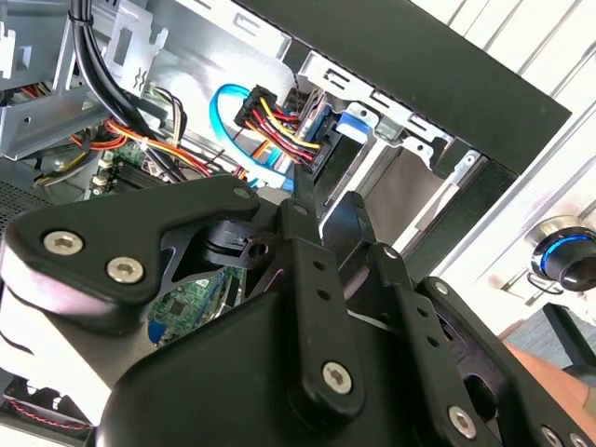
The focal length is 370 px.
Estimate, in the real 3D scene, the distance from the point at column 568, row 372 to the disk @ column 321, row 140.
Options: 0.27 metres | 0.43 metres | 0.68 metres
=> 0.68 metres
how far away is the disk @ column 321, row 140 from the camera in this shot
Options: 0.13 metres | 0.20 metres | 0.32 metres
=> 0.20 metres
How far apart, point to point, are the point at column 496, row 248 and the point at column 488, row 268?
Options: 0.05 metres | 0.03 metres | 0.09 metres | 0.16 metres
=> 0.03 metres
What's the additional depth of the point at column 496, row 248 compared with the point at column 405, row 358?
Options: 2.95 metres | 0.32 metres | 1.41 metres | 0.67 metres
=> 0.32 metres
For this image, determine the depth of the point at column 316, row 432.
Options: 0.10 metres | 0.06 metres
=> 0.06 metres
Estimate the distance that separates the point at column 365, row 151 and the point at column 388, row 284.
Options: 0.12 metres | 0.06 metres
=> 0.12 metres
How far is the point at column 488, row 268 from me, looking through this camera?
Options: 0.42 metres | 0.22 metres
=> 0.42 metres
